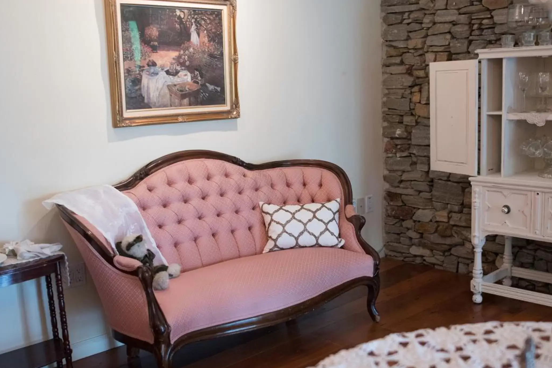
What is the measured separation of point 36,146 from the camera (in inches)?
124

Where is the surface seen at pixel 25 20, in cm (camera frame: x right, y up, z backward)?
(-113, 74, -308)

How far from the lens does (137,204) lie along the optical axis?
10.9 ft

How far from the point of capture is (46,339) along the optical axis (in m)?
3.25

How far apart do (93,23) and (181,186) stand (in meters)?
0.91

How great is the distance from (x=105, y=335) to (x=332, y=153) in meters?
1.91

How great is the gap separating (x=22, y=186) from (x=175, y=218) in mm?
738

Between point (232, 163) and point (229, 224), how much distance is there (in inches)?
15.1

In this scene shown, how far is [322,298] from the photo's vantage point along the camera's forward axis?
3.30 metres

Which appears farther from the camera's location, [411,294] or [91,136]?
[411,294]

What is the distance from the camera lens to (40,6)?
3.12m

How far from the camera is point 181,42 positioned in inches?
142

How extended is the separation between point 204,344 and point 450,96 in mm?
2017

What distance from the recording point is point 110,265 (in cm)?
288

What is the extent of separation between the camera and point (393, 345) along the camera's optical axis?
153 centimetres

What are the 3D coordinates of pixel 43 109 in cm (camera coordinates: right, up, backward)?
(-108, 35, -316)

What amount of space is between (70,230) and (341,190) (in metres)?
1.53

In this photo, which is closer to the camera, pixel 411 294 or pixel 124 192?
pixel 124 192

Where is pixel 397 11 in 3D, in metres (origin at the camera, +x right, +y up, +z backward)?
(0.82, 1.16, -4.54)

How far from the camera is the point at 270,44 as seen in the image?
4084mm
